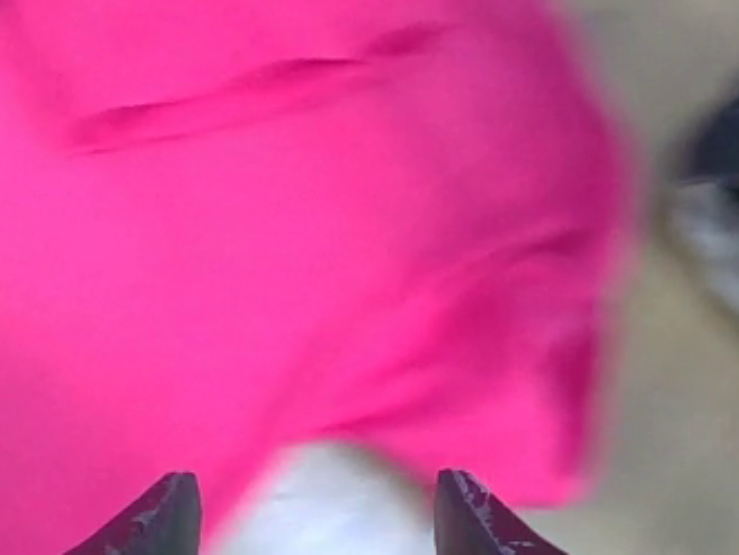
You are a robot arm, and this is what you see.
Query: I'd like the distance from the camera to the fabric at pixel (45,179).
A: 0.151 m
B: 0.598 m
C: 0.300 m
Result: C
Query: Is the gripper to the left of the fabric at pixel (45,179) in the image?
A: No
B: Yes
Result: A
